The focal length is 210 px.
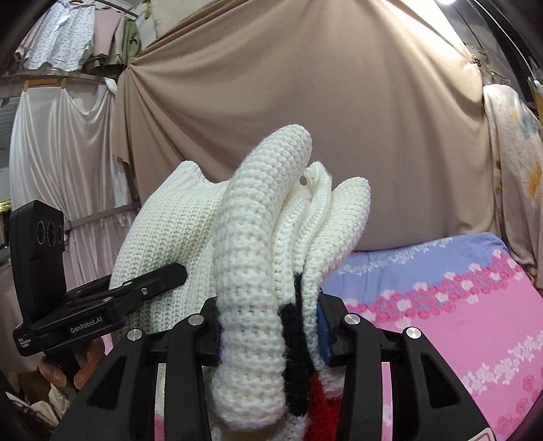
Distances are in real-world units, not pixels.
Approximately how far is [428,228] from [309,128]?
0.492 meters

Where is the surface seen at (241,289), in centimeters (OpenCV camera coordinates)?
(-1.2, 2.3, 7.6)

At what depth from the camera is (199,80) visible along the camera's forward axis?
592 millimetres

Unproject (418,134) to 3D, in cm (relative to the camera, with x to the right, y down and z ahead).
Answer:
(43.5, -27.9, 47.2)

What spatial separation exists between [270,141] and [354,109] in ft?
1.787

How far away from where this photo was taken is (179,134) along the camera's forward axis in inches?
27.91

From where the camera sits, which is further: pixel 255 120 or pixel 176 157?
pixel 176 157

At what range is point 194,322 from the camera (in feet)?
0.248

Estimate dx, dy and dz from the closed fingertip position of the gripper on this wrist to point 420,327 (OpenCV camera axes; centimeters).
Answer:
(30.4, 16.8, 19.0)

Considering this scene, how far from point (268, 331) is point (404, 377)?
0.057m

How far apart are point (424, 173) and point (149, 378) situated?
71.1cm

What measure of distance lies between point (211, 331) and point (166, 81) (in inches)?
37.16

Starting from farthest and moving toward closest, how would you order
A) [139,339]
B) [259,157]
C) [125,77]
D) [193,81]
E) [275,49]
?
1. [125,77]
2. [193,81]
3. [275,49]
4. [259,157]
5. [139,339]

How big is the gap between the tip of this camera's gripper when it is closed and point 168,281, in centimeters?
7.6

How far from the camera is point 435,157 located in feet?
1.534

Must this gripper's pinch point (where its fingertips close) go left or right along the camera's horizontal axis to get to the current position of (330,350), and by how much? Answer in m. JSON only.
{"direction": "right", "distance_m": 0.021}

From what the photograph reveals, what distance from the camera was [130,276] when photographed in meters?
0.123

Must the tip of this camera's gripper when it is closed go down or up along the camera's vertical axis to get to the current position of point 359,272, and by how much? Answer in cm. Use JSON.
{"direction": "down", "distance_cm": 9.5}

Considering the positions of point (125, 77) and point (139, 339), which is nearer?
point (139, 339)

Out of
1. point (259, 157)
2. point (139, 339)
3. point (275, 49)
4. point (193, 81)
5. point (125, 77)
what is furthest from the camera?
point (125, 77)

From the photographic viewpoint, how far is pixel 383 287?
48.3cm

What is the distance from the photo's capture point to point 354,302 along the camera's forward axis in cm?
48.1

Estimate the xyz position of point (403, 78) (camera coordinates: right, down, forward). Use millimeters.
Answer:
(398, -458, 426)

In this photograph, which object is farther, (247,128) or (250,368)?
(247,128)

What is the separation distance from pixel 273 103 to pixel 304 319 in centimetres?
62.6

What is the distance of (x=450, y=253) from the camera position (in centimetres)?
44.6

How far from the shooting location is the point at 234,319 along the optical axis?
74mm
